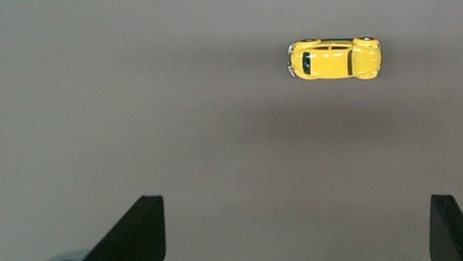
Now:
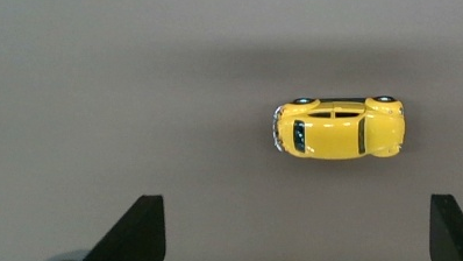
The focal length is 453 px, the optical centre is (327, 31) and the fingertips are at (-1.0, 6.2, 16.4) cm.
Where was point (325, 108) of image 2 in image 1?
[325, 44]
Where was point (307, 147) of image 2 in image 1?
[312, 71]
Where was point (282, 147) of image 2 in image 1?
[294, 74]
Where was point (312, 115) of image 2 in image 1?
[315, 48]
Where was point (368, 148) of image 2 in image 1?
[354, 72]
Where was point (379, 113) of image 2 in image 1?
[363, 47]
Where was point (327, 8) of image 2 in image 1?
out of view
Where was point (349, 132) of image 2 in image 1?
[341, 60]
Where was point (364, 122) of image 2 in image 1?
[352, 53]
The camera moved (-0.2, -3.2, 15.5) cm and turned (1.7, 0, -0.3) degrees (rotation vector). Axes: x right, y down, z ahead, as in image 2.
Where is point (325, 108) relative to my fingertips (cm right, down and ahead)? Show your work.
In image 1: (325, 44)
Lens distortion: small
Corrected for the turn = (325, 44) rotated by (-1.7, 0, 0.3) degrees = (325, 57)
Disparity in y = 57 - 108 = -51 px
Pixels from centre = 57 - 31 = 26 px
Depth = (focal length * move down - pixels from centre * move ahead) / disparity = (453 * (-3.2) - 26 * 15.5) / (-51) = (-1449.6 - 403) / (-51) = -1852.6 / (-51) = 36.3 cm
Right of the camera = (x - centre x) * depth / focal length = (325 - 327) * 36.3 / 453 = -0.2 cm
Down from the camera = (y - centre y) * depth / focal length = (108 - 31) * 36.3 / 453 = 6.2 cm
From the fingertips = (right, down, depth) - fingertips = (-0.2, 6.2, 36.3) - (-1.0, 6.2, 16.4) = (0.8, 0.0, 19.9) cm
Between the fingers? no
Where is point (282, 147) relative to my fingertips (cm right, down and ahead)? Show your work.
In image 1: (294, 74)
Lens distortion: small
Corrected for the turn = (294, 74) rotated by (-1.7, 0, 0.3) degrees = (294, 87)
Disparity in y = 87 - 147 = -60 px
Pixels from centre = 87 - 31 = 56 px
Depth = (focal length * move down - pixels from centre * move ahead) / disparity = (453 * (-3.2) - 56 * 15.5) / (-60) = (-1449.6 - 868) / (-60) = -2317.6 / (-60) = 38.6 cm
Right of the camera = (x - centre x) * depth / focal length = (282 - 327) * 38.6 / 453 = -3.8 cm
Down from the camera = (y - centre y) * depth / focal length = (147 - 31) * 38.6 / 453 = 9.9 cm
From the fingertips = (right, down, depth) - fingertips = (-3.8, 9.9, 38.6) - (-1.0, 6.2, 16.4) = (-2.8, 3.7, 22.2) cm
Between the fingers? no
